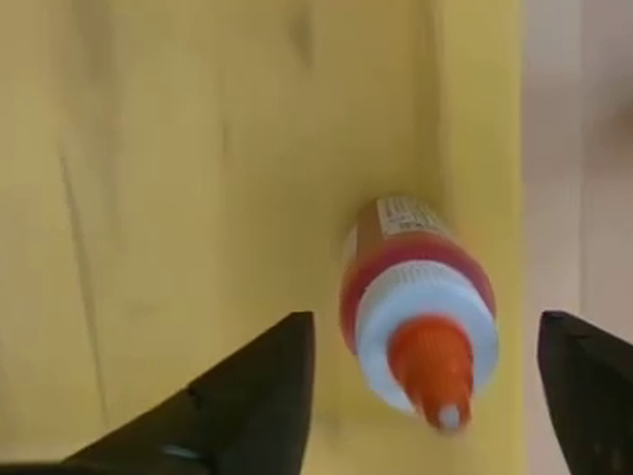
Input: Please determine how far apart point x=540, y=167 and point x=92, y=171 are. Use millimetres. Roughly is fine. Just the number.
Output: 154
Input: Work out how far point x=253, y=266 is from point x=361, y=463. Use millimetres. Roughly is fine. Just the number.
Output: 86
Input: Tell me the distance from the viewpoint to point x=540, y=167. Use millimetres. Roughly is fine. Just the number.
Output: 195
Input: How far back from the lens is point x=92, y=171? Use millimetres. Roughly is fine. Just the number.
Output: 207
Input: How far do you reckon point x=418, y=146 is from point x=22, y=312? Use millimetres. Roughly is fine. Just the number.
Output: 152
